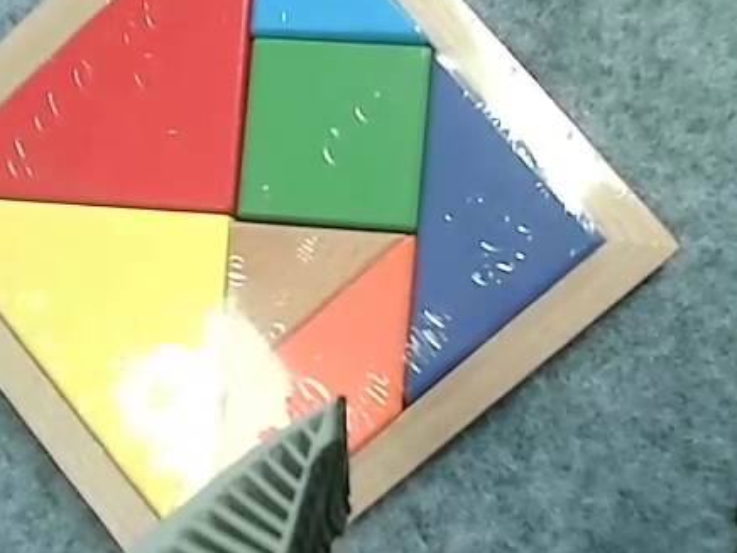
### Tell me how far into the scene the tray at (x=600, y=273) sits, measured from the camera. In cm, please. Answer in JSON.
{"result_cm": 17.8}

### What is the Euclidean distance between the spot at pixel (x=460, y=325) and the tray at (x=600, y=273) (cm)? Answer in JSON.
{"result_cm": 3.5}

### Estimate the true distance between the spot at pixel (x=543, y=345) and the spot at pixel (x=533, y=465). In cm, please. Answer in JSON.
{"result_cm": 3.0}

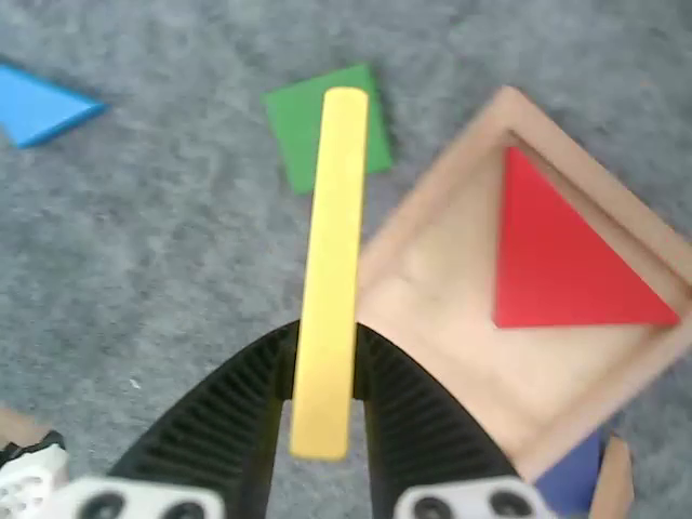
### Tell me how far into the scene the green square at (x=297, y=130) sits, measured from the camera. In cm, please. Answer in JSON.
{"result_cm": 17.4}

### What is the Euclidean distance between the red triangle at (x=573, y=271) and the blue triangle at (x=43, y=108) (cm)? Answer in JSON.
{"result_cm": 20.4}

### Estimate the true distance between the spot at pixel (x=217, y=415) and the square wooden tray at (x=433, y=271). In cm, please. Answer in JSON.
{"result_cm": 12.1}

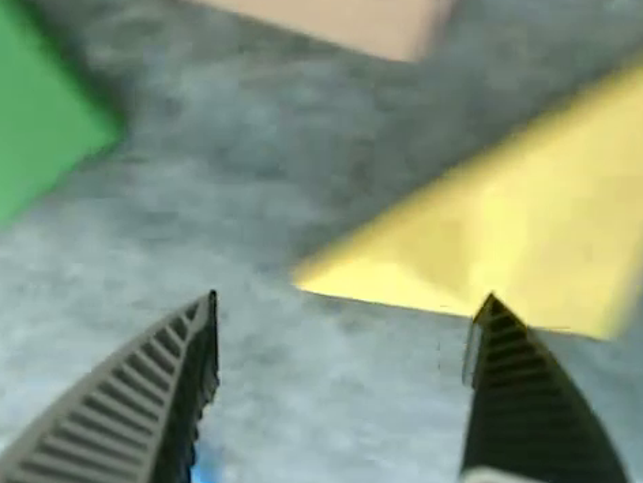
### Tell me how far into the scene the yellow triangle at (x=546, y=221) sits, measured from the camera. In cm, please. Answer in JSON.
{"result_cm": 14.3}

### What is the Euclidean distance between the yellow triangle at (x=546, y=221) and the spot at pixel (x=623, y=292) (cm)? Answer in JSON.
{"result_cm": 3.0}

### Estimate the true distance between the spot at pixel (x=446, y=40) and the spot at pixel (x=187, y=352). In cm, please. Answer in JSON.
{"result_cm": 8.7}

